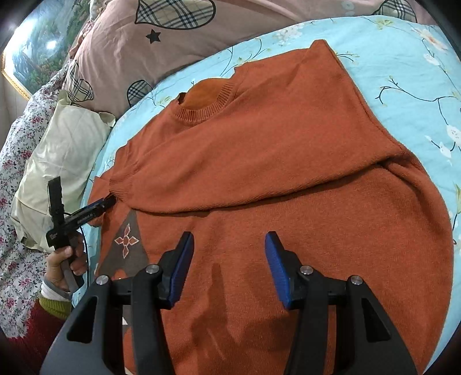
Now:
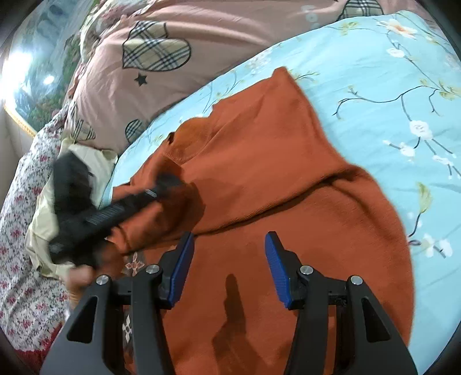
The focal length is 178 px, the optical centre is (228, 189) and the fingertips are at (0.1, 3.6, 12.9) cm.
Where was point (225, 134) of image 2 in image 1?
[248, 98]
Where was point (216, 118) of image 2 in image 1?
[239, 81]
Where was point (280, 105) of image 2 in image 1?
[319, 77]
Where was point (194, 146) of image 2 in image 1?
[209, 108]
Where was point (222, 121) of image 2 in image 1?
[246, 84]
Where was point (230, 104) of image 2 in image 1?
[256, 68]
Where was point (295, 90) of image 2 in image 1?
[338, 64]
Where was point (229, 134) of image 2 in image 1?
[254, 99]
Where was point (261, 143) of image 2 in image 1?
[297, 112]
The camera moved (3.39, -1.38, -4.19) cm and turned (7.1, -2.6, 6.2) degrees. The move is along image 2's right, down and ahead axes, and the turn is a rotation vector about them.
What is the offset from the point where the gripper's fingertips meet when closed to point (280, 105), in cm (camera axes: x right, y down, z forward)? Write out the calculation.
Match in image 1: (319, 77)
Lens distortion: too large to triangulate
Depth ≈ 21.8 cm
Right of the camera ≈ 7.2 cm
Down from the camera ≈ -11.6 cm
Offset = (right, down, depth) − fingertips = (7.2, -11.6, 21.8) − (0.1, 3.6, 12.9) = (7.1, -15.2, 8.9) cm
Would the fingertips close on that exact spot? no
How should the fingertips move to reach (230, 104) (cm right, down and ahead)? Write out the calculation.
Match in image 1: (256, 68)
Lens distortion: too large to triangulate
Depth ≈ 29.5 cm
Right of the camera ≈ 0.3 cm
Down from the camera ≈ -15.5 cm
Offset = (right, down, depth) − fingertips = (0.3, -15.5, 29.5) − (0.1, 3.6, 12.9) = (0.2, -19.1, 16.6) cm
Would the fingertips close on that exact spot? no
